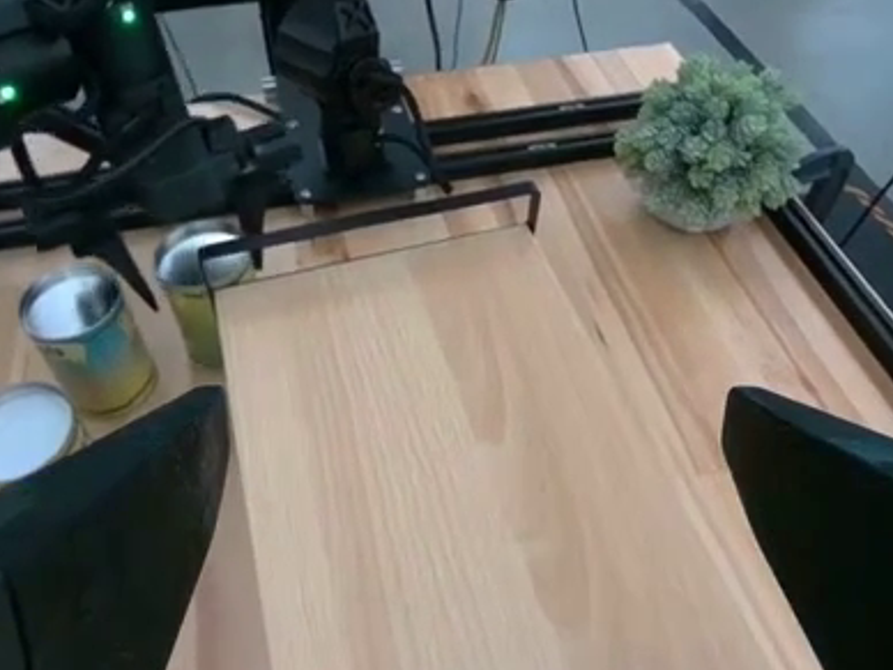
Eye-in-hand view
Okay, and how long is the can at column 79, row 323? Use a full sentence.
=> The overall length of the can at column 79, row 323 works out to 10.7 cm.
